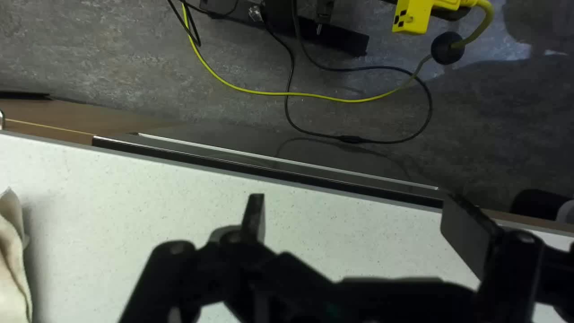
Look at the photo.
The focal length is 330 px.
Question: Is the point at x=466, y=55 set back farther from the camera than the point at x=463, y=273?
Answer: Yes

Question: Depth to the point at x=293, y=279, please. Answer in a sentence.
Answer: The point at x=293, y=279 lies at roughly 88 millimetres from the camera.

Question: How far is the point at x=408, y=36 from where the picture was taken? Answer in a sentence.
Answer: Relative to the camera, the point at x=408, y=36 sits at a depth of 1269 millimetres.

